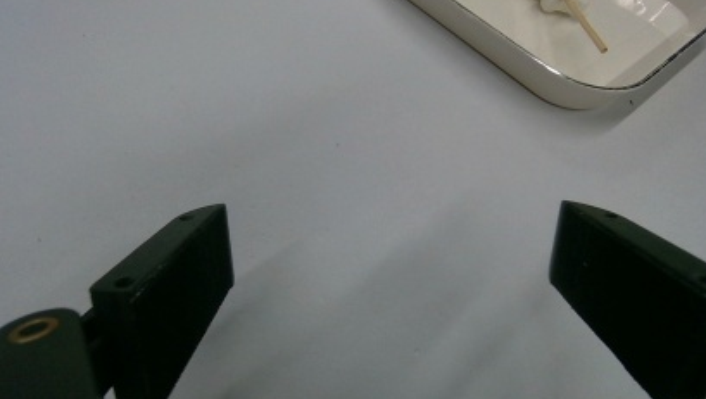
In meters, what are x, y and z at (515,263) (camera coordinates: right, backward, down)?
(0.055, -0.128, 0.022)

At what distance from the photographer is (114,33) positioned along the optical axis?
0.551 feet

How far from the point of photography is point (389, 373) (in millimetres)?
107

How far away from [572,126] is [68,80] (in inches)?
8.43

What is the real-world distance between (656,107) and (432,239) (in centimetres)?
13.8

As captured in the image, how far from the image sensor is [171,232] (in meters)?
0.075

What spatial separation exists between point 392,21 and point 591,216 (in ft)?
0.487

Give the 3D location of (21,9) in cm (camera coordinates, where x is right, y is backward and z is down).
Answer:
(-15.1, -17.0, -8.7)

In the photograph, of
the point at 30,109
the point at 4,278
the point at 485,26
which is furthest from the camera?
the point at 485,26

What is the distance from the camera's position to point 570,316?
12.0 centimetres

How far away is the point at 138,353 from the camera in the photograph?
2.31 inches

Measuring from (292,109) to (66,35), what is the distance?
109mm

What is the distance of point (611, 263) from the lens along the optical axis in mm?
75

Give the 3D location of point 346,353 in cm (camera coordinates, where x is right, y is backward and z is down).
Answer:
(-0.2, -10.8, 4.5)

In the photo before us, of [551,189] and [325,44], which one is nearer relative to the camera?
[551,189]

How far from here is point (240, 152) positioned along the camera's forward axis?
14.1 centimetres

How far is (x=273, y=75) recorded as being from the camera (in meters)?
0.164

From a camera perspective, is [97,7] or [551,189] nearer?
[551,189]

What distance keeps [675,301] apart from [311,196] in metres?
0.101

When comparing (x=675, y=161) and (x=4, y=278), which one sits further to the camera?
(x=675, y=161)

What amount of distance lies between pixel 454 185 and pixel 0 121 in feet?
0.562

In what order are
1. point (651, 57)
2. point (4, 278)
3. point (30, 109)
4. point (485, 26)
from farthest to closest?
point (651, 57)
point (485, 26)
point (30, 109)
point (4, 278)

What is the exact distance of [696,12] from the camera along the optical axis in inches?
8.31
